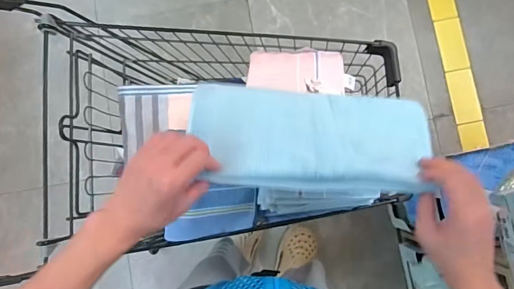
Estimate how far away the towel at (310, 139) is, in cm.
51.7
